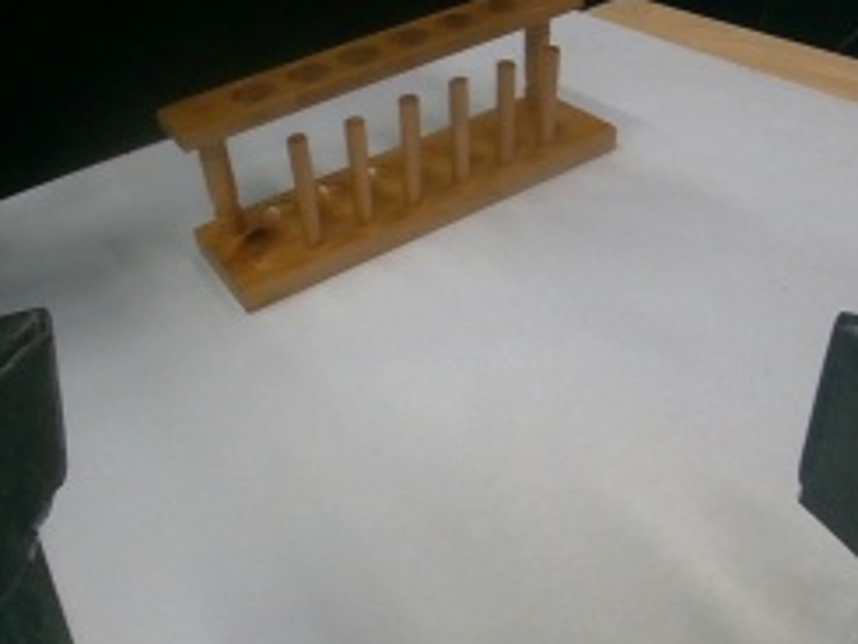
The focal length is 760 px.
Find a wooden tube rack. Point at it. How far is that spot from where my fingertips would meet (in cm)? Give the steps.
Where the fingertips would meet: at (412, 341), depth ≈ 11.2 cm
Wooden tube rack: at (278, 243), depth ≈ 38.7 cm
Ahead = object depth - fingertip depth = 38.7 - 11.2 = 27.5 cm
Right of the fingertips ≈ -4.6 cm
Down from the fingertips ≈ -3.4 cm
Straight-line distance = √(ahead² + right² + down²) = √(27.5² + (-4.6)² + (-3.4)²) = 28.1 cm
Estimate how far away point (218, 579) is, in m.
0.261
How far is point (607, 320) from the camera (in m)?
0.337
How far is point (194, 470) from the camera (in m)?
0.299
